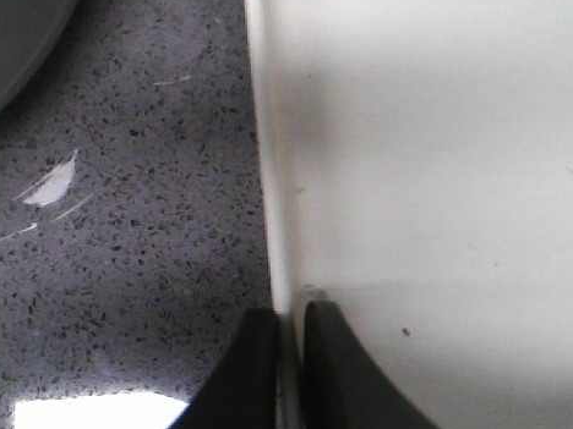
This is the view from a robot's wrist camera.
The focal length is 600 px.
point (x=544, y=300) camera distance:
5.3 inches
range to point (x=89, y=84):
8.8 inches
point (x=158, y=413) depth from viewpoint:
8.3 inches
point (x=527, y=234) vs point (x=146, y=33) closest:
point (x=527, y=234)
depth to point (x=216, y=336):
8.5 inches
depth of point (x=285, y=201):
5.7 inches
